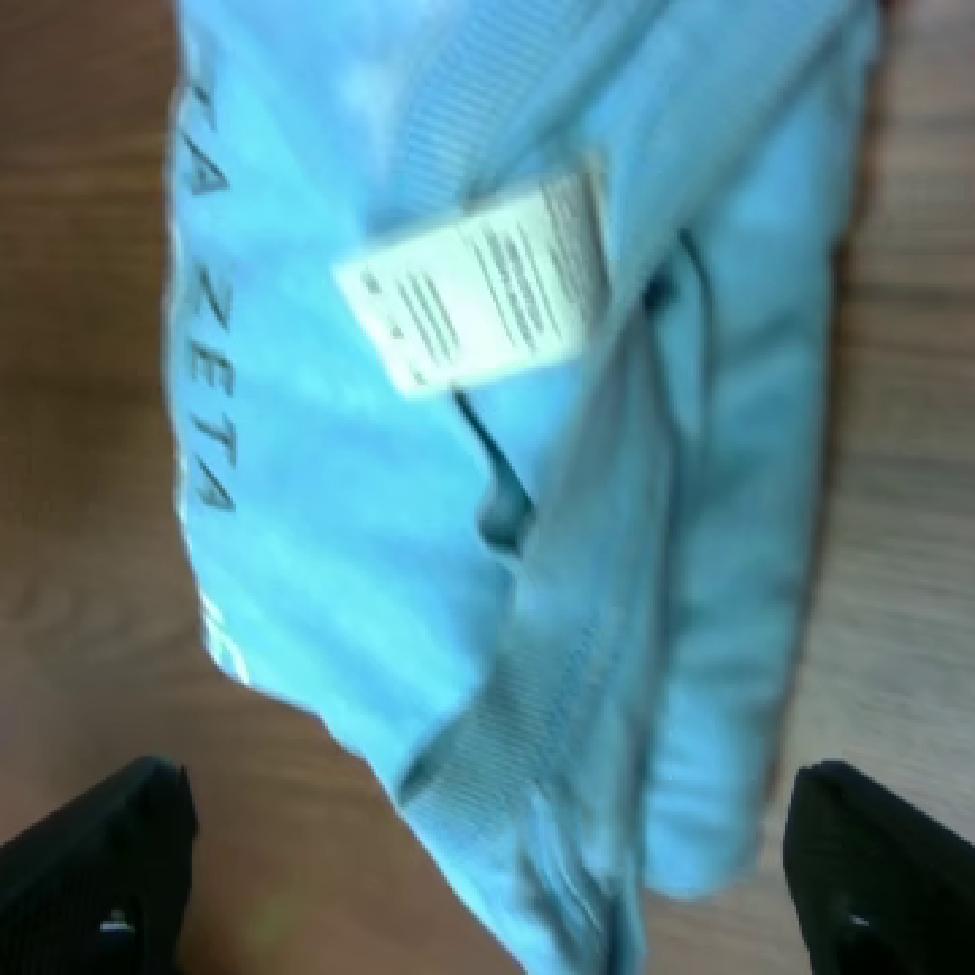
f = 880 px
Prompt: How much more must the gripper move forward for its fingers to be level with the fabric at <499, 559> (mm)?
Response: 79

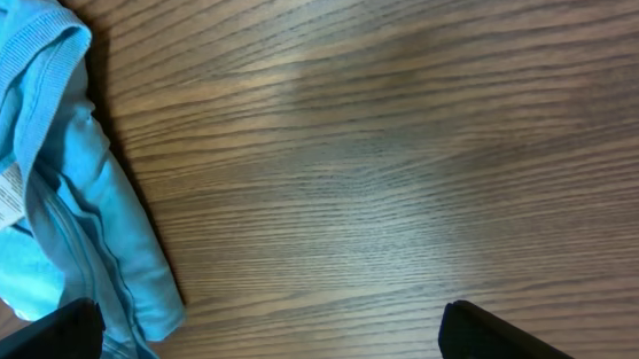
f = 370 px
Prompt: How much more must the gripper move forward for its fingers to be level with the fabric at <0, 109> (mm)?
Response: 123

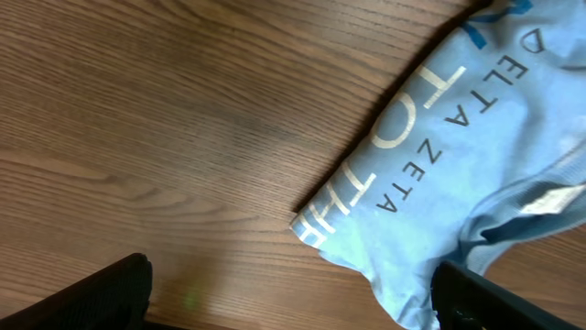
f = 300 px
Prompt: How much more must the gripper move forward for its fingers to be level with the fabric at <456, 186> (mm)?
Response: 109

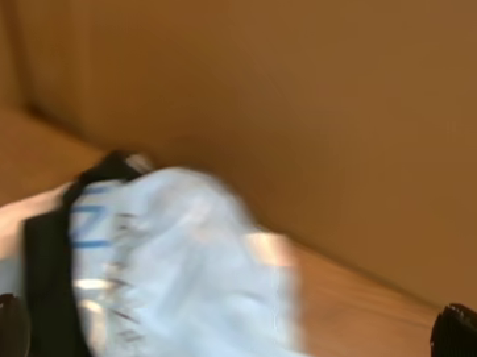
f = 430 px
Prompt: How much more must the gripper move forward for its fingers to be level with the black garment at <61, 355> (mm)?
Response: 140

